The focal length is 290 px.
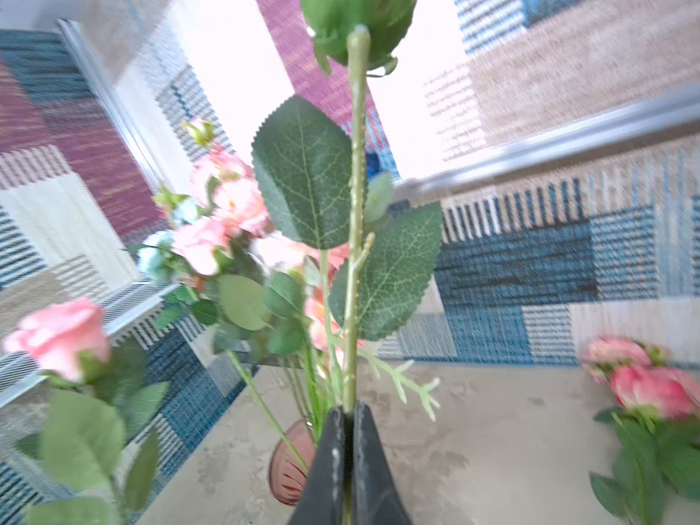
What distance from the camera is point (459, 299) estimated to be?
1.944 ft

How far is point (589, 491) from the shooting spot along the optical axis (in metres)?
0.376

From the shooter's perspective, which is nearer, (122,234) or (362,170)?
(362,170)

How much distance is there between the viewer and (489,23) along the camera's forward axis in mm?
371

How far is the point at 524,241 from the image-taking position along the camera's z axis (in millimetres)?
490

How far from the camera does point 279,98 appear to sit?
21.10 inches

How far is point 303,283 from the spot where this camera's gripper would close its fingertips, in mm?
197

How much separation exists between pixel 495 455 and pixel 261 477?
1.418ft

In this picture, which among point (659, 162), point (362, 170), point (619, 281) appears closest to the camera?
point (362, 170)

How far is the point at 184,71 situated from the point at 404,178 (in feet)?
1.612

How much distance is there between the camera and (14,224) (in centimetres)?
57.3

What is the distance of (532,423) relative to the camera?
469 mm

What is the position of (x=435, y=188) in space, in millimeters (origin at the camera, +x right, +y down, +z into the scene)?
(134, -108, 461)

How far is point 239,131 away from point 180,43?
0.588 feet

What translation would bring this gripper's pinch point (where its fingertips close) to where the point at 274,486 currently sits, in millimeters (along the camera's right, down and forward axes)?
(-77, 167, 211)

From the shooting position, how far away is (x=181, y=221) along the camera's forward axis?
0.425 metres

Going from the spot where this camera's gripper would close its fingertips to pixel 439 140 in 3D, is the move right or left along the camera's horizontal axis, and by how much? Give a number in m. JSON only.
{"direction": "right", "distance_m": 0.143}

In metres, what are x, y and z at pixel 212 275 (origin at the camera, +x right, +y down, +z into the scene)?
(-0.143, 0.013, 0.308)

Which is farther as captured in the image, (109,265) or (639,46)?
(109,265)

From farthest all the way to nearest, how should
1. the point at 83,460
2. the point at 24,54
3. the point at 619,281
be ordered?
the point at 24,54 → the point at 619,281 → the point at 83,460

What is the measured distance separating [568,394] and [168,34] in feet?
3.092

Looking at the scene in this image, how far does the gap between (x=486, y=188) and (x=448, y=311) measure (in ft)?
0.822

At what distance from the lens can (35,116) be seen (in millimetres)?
615

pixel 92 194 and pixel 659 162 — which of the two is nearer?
pixel 659 162

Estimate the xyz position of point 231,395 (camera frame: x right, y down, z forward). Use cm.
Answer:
(-36.3, 38.1, 90.4)

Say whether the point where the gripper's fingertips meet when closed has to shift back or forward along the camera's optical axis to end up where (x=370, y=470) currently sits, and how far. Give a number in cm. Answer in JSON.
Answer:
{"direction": "back", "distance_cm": 2.7}

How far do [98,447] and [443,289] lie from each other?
1.775ft
